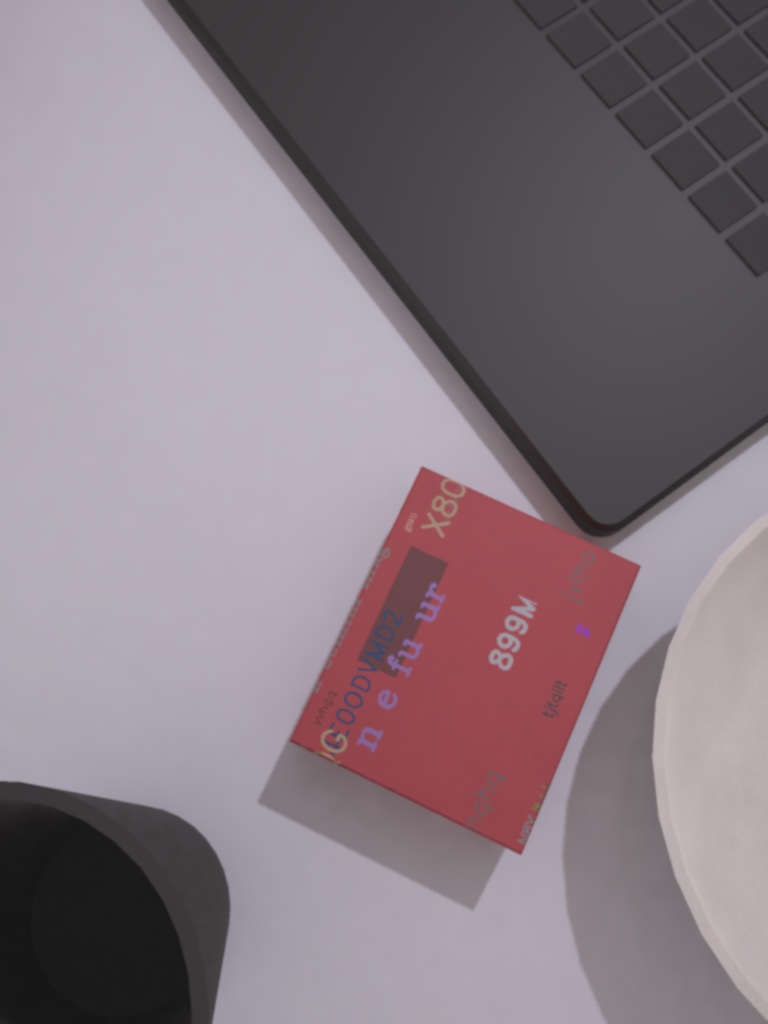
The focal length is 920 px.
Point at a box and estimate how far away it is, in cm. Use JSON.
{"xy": [468, 658], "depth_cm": 25.5}
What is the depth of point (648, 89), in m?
0.314
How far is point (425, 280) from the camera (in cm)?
29.7
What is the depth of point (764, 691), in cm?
27.5
